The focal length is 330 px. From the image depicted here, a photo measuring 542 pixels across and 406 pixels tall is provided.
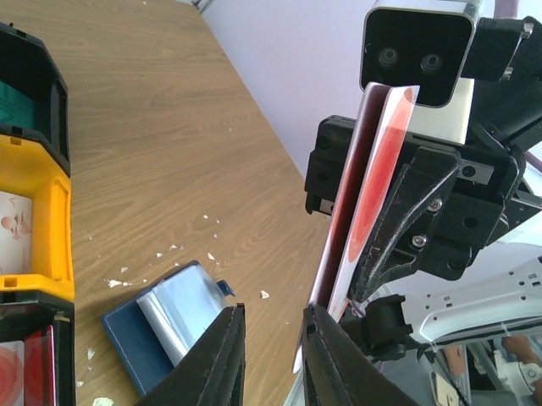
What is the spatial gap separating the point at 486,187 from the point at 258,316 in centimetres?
38.0

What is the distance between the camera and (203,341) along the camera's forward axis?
2.79 inches

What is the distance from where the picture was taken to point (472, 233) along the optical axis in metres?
0.173

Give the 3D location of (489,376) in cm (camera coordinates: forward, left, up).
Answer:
(118.1, -78.8, -61.3)

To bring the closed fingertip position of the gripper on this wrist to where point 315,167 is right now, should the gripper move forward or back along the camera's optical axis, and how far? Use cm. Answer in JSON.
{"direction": "forward", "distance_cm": 9.9}

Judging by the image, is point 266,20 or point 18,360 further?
point 266,20

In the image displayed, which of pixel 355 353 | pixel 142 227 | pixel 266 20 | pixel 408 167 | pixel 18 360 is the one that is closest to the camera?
pixel 355 353

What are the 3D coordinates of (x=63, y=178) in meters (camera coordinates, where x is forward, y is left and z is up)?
(0.308, 0.193, 0.026)

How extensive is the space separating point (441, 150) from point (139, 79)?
1.594 feet

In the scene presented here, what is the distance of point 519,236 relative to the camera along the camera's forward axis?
288 mm

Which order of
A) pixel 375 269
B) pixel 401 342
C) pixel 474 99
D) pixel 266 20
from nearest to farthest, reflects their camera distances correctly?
pixel 375 269
pixel 474 99
pixel 401 342
pixel 266 20

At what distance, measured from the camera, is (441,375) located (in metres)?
0.856

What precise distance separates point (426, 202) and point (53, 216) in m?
0.295

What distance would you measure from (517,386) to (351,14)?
132.7 cm

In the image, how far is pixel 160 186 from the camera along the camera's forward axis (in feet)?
1.477

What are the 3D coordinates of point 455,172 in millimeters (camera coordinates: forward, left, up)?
(145, -82, 15)

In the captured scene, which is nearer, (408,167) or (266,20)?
(408,167)

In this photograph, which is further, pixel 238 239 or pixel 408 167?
pixel 238 239

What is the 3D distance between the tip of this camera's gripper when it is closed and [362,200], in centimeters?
4.4

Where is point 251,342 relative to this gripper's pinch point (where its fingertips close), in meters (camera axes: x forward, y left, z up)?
(0.355, 0.026, -0.151)

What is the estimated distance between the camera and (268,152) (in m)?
0.716

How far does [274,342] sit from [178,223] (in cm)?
22.3

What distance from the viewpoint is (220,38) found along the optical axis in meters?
0.816

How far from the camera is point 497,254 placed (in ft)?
2.289

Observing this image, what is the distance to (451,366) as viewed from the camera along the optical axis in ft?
3.117

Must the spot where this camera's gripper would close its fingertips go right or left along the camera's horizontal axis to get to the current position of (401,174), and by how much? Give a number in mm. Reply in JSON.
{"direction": "right", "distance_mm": 56}

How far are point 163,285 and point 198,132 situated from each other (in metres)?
0.286
